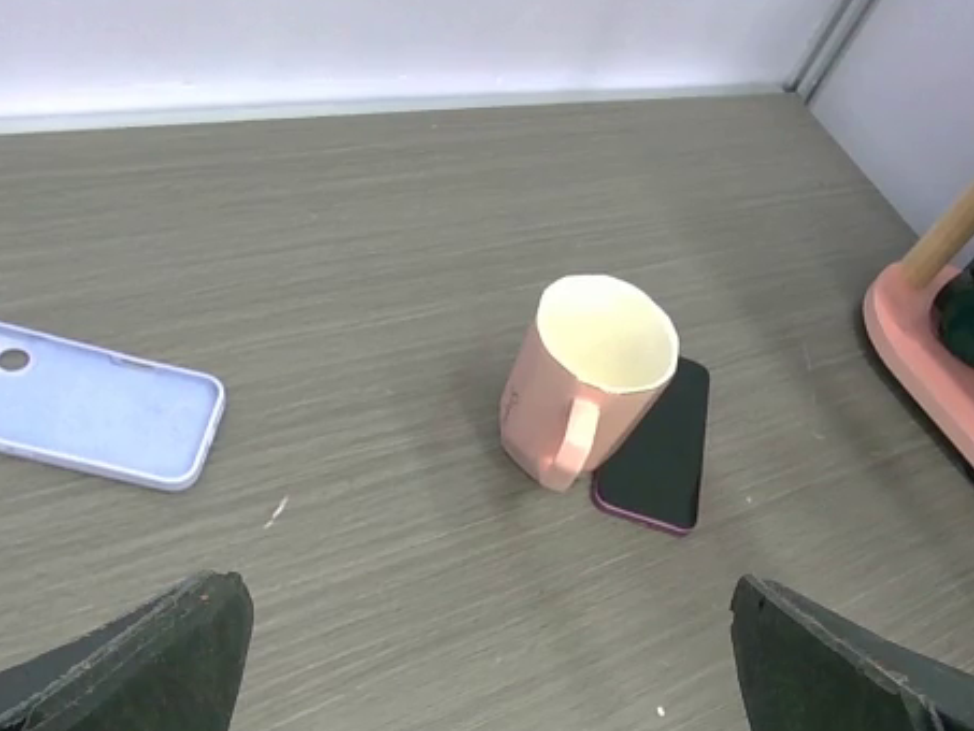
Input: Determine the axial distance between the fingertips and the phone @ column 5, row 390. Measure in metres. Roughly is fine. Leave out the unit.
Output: 0.25
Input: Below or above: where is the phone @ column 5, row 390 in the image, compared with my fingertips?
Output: above
